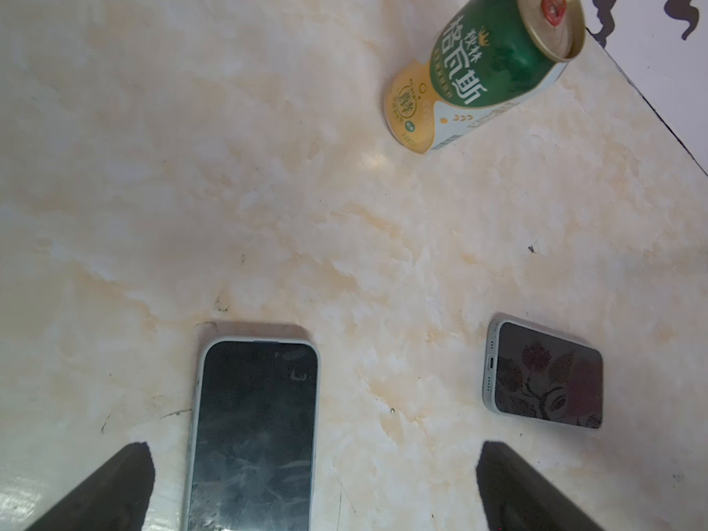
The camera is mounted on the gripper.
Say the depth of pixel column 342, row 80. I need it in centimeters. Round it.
About 26 cm from the camera.
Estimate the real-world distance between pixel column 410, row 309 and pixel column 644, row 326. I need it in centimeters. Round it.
Straight line: 34 cm.
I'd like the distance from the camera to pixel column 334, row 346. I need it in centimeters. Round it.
24 cm.
